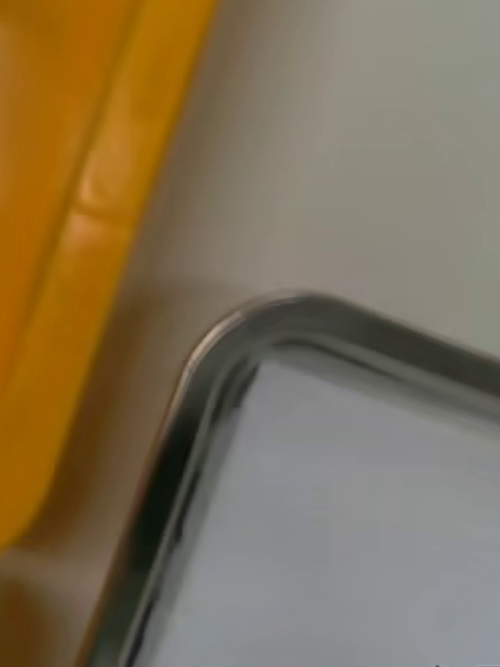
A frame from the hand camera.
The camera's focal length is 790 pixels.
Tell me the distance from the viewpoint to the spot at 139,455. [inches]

10.2 inches

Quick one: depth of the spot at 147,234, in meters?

0.256 meters

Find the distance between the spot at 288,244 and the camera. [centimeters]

26.5 centimeters

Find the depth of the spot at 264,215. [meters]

0.263 meters

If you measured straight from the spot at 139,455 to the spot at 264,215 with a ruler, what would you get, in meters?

0.089 meters

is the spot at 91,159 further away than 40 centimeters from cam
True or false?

false

